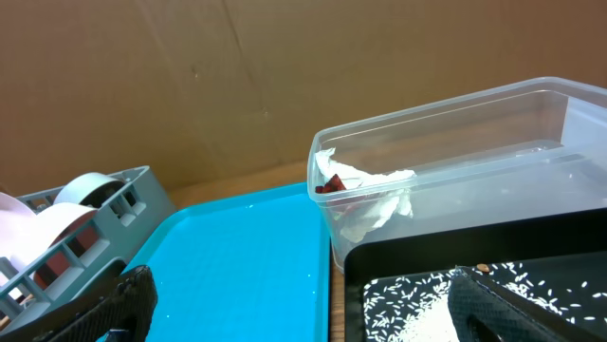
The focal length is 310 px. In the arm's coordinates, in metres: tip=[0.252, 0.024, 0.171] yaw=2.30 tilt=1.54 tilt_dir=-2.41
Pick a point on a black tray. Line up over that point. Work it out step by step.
Black tray: at (563, 237)
Where the gripper would land: below the image
Gap right in the image ≈ 0.195 m
Gap up in the image ≈ 0.148 m
Image right, in the arm's axes = (cos(yaw), sin(yaw)) = (cos(2.30), sin(2.30)) = (-0.666, 0.746)
Image up, in the arm's axes = (-sin(yaw), cos(yaw)) = (-0.746, -0.666)
Move = gap right × image right + gap up × image up = 0.195 × (-0.666, 0.746) + 0.148 × (-0.746, -0.666) = (-0.240, 0.047) m
Target = tip + move = (0.252, 0.024) + (-0.240, 0.047) = (0.012, 0.071) m
Distance to move = √((-0.240)² + 0.047²) = 0.245 m
Already lined up (within 0.02 m)? 0.245 ≥ 0.02, so no
